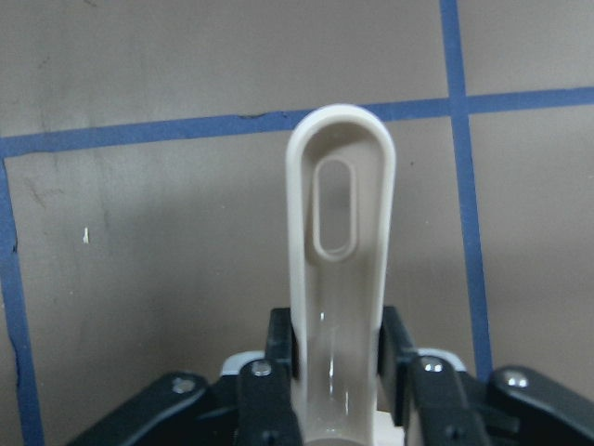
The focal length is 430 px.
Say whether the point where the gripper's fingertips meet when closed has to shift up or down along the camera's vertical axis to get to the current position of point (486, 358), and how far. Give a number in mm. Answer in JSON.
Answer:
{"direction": "down", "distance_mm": 37}

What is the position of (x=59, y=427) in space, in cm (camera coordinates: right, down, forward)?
(-12.4, 10.4, 21.8)

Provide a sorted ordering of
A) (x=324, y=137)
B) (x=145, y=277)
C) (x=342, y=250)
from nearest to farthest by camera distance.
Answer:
(x=324, y=137) → (x=342, y=250) → (x=145, y=277)

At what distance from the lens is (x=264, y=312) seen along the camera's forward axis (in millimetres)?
227

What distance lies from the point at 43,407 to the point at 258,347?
0.112m

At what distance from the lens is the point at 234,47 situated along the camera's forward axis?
222 millimetres

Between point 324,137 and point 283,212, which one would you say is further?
point 283,212

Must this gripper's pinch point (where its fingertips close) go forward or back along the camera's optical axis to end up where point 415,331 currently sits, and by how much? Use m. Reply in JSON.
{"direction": "forward", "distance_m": 0.075}

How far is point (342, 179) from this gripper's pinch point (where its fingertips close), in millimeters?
88

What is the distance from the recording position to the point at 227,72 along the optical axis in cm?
22.2

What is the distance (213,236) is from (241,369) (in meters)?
0.123

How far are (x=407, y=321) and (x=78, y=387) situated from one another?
0.173 meters

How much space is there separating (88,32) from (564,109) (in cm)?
25.5

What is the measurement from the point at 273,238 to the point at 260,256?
12 mm

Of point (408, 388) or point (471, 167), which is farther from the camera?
point (471, 167)

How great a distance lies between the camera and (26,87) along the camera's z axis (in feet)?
0.698

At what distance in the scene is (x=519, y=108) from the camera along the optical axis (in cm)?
23.7

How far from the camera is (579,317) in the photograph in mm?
243

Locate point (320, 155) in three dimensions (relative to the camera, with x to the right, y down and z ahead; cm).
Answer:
(0.5, -2.2, 14.2)

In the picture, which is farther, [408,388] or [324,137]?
[324,137]

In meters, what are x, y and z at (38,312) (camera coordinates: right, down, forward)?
(-0.133, 0.045, 0.216)

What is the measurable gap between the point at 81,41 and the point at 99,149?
5.4 cm

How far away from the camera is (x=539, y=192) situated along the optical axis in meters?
0.239

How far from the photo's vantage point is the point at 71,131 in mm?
215

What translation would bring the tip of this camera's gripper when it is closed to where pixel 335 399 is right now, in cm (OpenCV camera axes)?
(0.1, 3.1, 1.1)

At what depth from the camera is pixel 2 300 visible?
214mm

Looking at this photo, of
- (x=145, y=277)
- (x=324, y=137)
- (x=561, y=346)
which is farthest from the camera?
(x=561, y=346)
